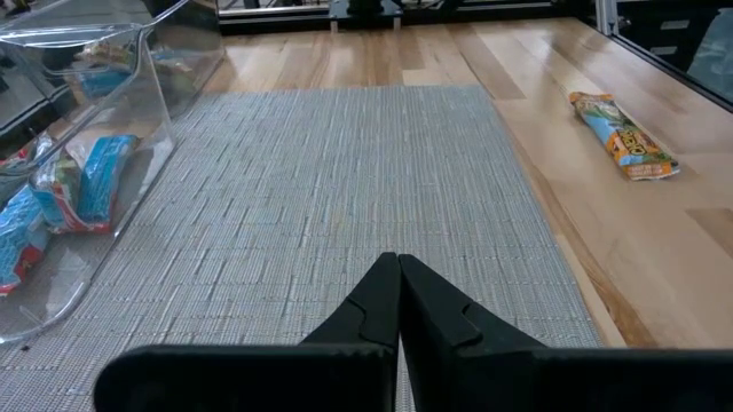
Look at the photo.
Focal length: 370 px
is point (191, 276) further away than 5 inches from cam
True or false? true
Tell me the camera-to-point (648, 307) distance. 8.2 inches
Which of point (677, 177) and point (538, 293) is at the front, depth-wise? point (538, 293)
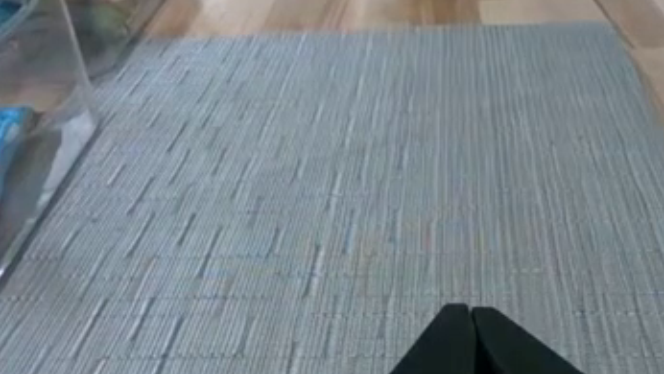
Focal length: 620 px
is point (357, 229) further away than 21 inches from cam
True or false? false
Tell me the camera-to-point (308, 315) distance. 9.9 inches
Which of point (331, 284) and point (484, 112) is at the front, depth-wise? point (331, 284)
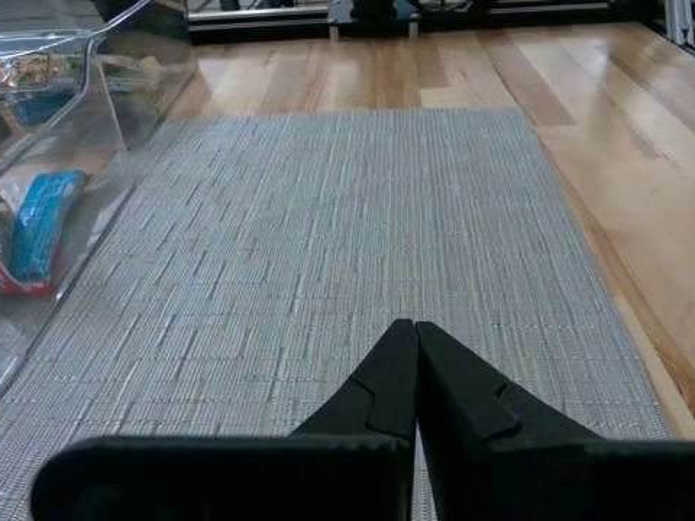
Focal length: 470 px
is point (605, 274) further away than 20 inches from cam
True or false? false
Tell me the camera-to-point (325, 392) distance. 8.6 inches
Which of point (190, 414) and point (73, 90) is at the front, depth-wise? point (190, 414)
